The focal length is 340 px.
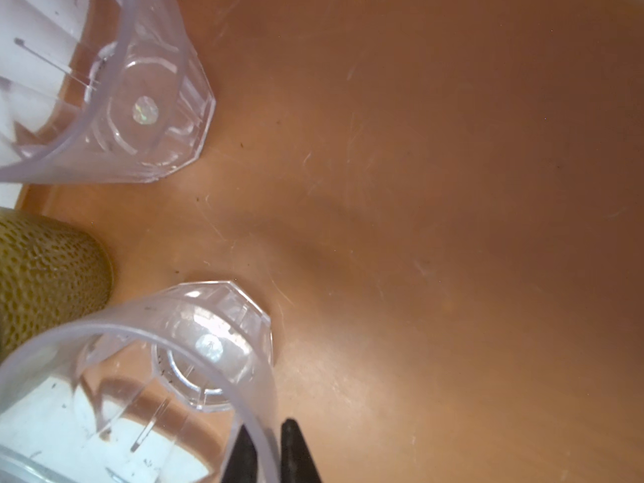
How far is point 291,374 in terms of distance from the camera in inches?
6.61

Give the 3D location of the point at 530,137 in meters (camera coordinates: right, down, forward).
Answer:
(0.089, -0.043, 0.166)

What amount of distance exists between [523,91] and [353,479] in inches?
7.44

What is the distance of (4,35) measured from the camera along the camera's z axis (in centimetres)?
10.5

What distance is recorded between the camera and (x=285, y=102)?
0.157 m

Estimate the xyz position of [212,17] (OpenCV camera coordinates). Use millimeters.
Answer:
(-52, -98, 152)

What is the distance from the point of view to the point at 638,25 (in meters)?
0.165

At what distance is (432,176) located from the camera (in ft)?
0.539

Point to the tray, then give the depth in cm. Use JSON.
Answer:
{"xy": [477, 210], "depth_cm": 16.7}

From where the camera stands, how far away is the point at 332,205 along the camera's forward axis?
162 mm

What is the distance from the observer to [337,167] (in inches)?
6.34

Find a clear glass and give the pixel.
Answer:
(124, 417)

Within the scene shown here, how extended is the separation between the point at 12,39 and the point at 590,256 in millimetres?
253

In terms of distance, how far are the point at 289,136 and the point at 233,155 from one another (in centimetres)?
2.8

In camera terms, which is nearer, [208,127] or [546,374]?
[208,127]

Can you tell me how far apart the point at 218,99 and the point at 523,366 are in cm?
18.5

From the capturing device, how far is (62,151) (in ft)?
0.226
